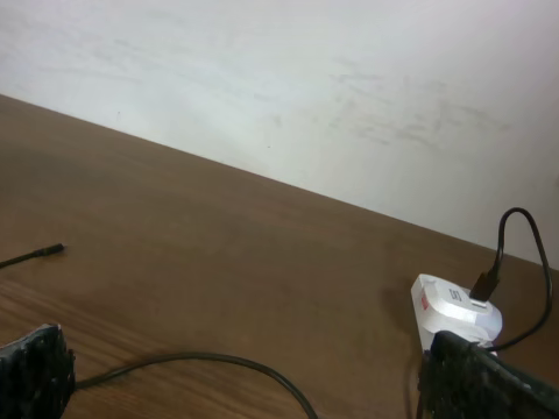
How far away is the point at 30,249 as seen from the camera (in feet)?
1.123

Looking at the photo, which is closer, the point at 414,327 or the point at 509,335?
the point at 414,327

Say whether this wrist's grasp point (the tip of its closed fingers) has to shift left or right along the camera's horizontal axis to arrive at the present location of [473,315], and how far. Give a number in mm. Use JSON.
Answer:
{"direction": "right", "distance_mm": 180}

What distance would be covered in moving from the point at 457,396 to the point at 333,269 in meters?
0.371

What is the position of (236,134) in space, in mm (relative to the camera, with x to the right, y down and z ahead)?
(-71, -124, 621)

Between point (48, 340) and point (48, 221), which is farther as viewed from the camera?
point (48, 221)

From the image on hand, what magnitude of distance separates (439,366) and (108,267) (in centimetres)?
32.9

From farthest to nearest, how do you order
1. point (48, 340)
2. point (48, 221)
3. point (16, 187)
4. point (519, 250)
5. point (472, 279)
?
point (519, 250) → point (472, 279) → point (16, 187) → point (48, 221) → point (48, 340)

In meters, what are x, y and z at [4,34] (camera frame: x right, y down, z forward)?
(-0.473, -0.302, 0.608)

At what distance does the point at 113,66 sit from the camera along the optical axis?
60.4cm

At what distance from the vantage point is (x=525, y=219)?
1.980ft

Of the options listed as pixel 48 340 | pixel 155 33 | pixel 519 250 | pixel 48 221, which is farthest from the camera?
pixel 519 250

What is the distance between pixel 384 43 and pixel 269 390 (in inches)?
18.59

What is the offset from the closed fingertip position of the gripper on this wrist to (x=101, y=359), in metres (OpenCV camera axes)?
(-0.123, 0.075, 0.173)

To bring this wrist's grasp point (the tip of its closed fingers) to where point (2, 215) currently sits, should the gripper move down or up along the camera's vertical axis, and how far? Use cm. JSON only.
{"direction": "up", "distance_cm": 2.8}

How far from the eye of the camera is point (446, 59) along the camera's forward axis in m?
0.534

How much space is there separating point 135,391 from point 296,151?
44.4cm

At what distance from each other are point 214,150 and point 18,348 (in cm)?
58.2

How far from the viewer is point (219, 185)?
1.864 feet

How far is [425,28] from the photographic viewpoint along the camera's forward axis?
0.523 m

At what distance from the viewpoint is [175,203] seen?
48.8cm

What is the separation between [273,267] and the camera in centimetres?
42.6

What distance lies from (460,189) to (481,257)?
108mm

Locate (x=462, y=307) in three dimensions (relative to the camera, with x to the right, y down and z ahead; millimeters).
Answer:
(164, 89, 353)

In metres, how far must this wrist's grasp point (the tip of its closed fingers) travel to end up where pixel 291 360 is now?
0.243

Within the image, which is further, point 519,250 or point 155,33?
point 519,250

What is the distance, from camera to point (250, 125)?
0.611 meters
